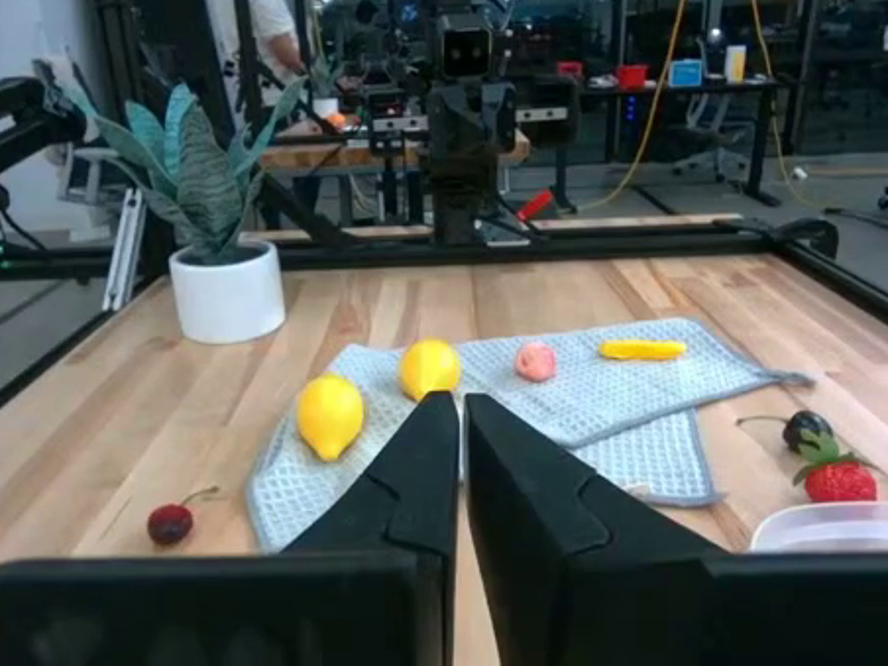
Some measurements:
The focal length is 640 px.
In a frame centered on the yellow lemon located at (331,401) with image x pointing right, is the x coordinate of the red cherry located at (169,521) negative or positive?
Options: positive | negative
negative
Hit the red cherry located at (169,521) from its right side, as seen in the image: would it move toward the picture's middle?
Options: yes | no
no
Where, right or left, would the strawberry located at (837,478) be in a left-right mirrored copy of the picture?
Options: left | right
left
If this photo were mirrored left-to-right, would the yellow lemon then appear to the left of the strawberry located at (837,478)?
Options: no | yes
no
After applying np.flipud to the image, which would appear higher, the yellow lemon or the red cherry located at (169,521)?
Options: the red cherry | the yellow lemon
the red cherry
